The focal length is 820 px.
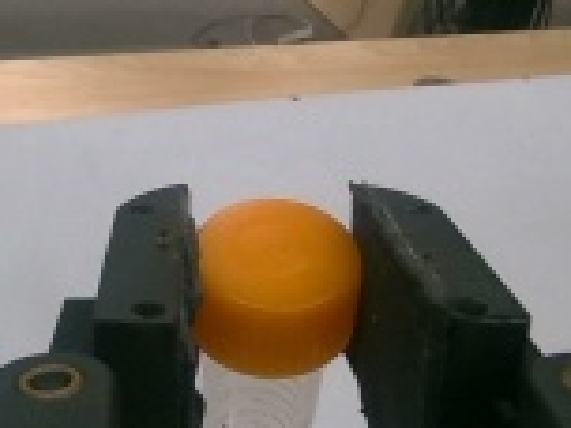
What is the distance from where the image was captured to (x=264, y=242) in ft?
0.336

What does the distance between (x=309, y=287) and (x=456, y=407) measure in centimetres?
2.4

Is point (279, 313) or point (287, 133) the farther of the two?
point (287, 133)

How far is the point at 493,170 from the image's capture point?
0.509 metres

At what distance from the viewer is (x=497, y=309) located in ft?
0.263

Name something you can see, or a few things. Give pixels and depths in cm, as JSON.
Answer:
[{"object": "orange-capped tube", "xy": [268, 358], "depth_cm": 9.6}]

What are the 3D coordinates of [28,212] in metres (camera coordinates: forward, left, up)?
(0.377, 0.123, 0.001)

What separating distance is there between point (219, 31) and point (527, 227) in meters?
1.782

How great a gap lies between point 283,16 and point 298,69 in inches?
69.70

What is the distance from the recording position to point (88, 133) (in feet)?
1.442

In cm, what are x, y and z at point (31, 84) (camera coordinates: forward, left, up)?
(50.1, 16.0, 8.2)

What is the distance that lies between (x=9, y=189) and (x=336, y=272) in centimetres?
31.9

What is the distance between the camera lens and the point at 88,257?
363 millimetres

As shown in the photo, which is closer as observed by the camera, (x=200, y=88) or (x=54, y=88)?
(x=54, y=88)

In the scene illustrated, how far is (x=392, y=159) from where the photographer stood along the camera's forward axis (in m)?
0.492

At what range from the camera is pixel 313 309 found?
96 millimetres

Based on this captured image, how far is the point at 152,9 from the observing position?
217.6 cm
